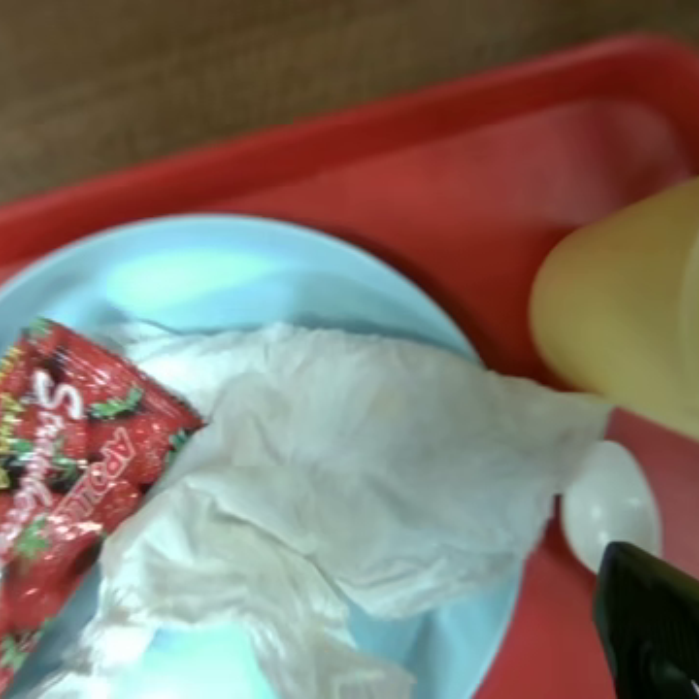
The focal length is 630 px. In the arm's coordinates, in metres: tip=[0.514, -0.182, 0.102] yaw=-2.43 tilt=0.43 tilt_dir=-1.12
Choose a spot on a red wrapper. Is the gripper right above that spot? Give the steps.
Red wrapper: at (32, 476)
Going straight down, the gripper lands at: (257, 453)
Error right in the picture ≈ -0.062 m
Error up in the picture ≈ -0.005 m
Picture right, in the arm's axes = (cos(yaw), sin(yaw)) = (cos(-2.43), sin(-2.43)) = (-0.757, -0.653)
Picture up, in the arm's axes = (-sin(yaw), cos(yaw)) = (0.653, -0.757)
Move = error right · picture right + error up · picture up = -0.062 · (-0.757, -0.653) + (-0.005) · (0.653, -0.757) = (0.044, 0.044) m
Target = tip + move = (0.514, -0.182) + (0.044, 0.044) = (0.558, -0.138) m
Length of the move = √(0.044² + 0.044²) = 0.062 m
Lined up (within 0.02 m)? 0.062 ≥ 0.02, so no
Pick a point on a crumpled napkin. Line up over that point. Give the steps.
Crumpled napkin: at (352, 486)
Going straight down, the gripper lands at: (257, 453)
Error right in the picture ≈ 0.028 m
Error up in the picture ≈ -0.009 m
Picture right, in the arm's axes = (cos(yaw), sin(yaw)) = (cos(-2.43), sin(-2.43)) = (-0.757, -0.653)
Picture up, in the arm's axes = (-sin(yaw), cos(yaw)) = (0.653, -0.757)
Move = error right · picture right + error up · picture up = 0.028 · (-0.757, -0.653) + (-0.009) · (0.653, -0.757) = (-0.027, -0.011) m
Target = tip + move = (0.514, -0.182) + (-0.027, -0.011) = (0.487, -0.193) m
Length of the move = √((-0.027)² + (-0.011)²) = 0.029 m
Already lined up (within 0.02 m)? 0.029 ≥ 0.02, so no
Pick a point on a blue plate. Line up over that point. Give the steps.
Blue plate: at (177, 272)
Going straight down, the gripper lands at: (257, 453)
Error right in the picture ≈ -0.023 m
Error up in the picture ≈ 0.053 m
Picture right, in the arm's axes = (cos(yaw), sin(yaw)) = (cos(-2.43), sin(-2.43)) = (-0.757, -0.653)
Picture up, in the arm's axes = (-sin(yaw), cos(yaw)) = (0.653, -0.757)
Move = error right · picture right + error up · picture up = -0.023 · (-0.757, -0.653) + 0.053 · (0.653, -0.757) = (0.052, -0.025) m
Target = tip + move = (0.514, -0.182) + (0.052, -0.025) = (0.566, -0.207) m
Length of the move = √(0.052² + (-0.025)²) = 0.058 m
Already lined up (within 0.02 m)? 0.058 ≥ 0.02, so no
